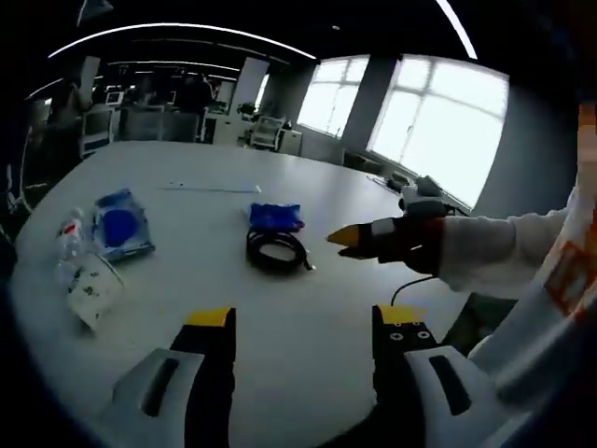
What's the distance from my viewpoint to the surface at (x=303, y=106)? Estimated at 402.4 cm.
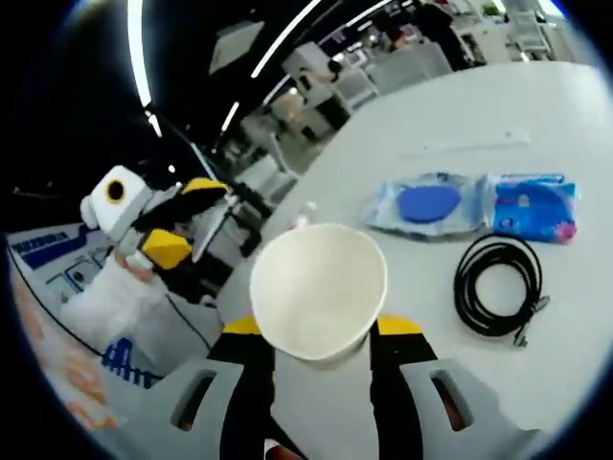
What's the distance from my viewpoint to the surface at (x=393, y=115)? Estimated at 60.9 cm.
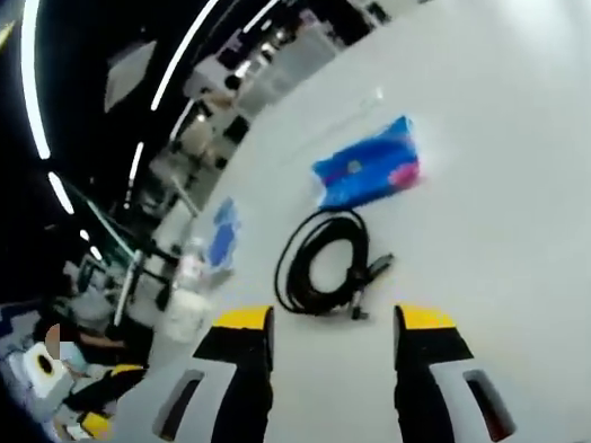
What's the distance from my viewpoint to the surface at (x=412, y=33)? Estimated at 40.1 cm.
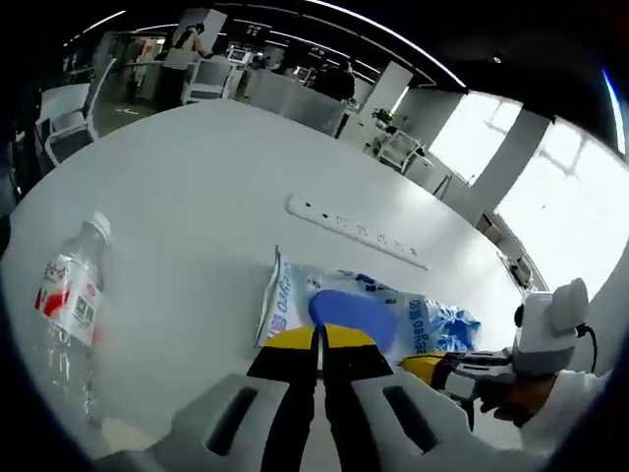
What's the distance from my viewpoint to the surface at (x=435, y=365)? Estimated at 14.4 cm.
